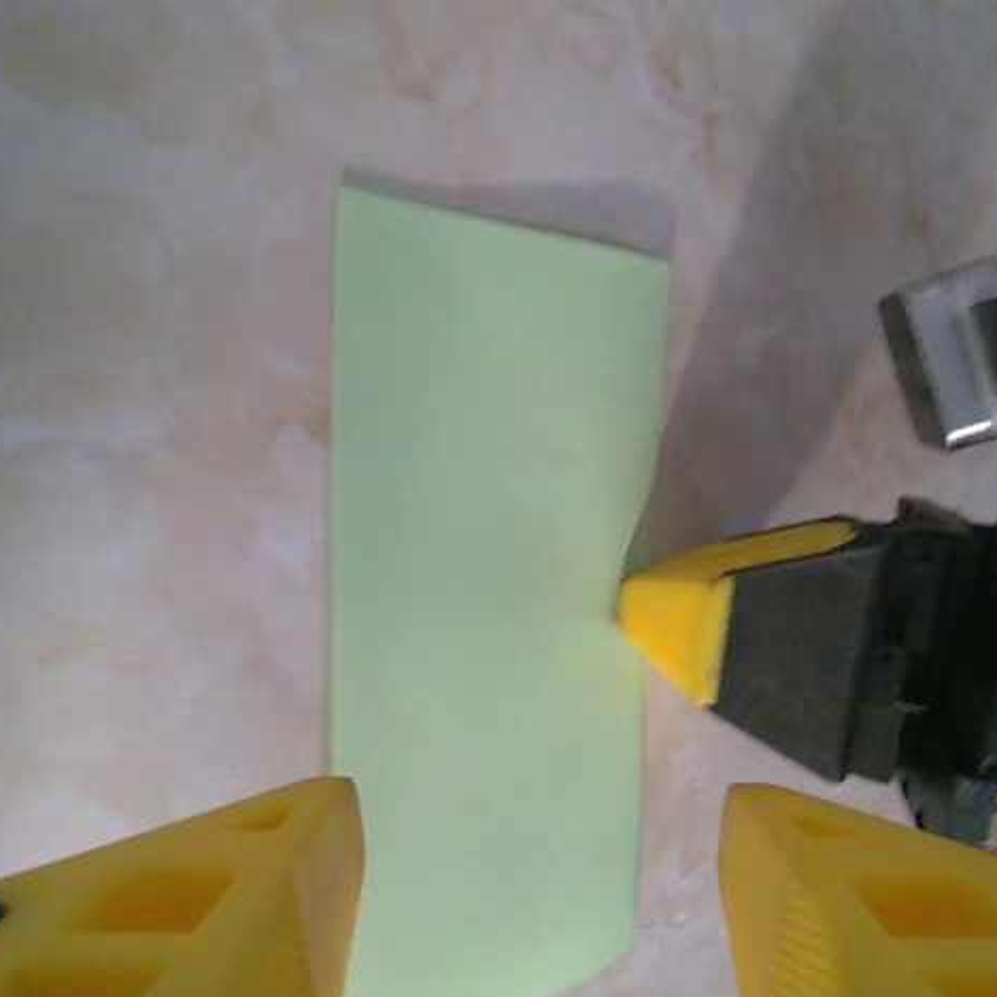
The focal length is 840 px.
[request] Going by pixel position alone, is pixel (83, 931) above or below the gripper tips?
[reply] In the photo, pixel (83, 931) is below the gripper tips.
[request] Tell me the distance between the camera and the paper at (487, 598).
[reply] 204 mm from the camera.
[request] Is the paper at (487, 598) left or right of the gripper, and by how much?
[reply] 13 mm to the left.
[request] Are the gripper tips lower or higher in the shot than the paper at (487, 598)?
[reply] The gripper tips are lower in the shot.
